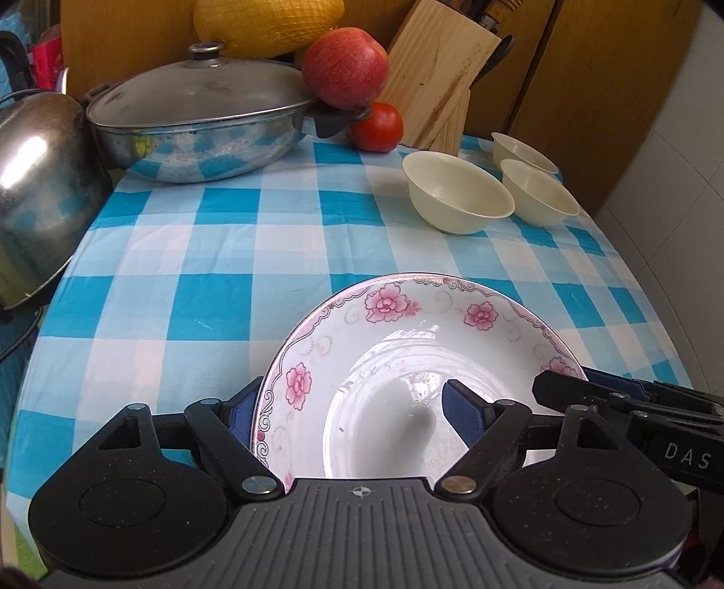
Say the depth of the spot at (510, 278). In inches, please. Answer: 11.4 inches
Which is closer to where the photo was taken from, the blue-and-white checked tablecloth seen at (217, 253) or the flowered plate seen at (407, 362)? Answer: The flowered plate
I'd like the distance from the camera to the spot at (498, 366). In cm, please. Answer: 18.1 centimetres
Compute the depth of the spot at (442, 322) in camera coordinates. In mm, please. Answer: 185 millimetres
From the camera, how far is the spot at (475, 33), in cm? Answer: 28.8 centimetres
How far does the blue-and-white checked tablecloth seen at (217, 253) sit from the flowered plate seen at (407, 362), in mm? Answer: 161 millimetres
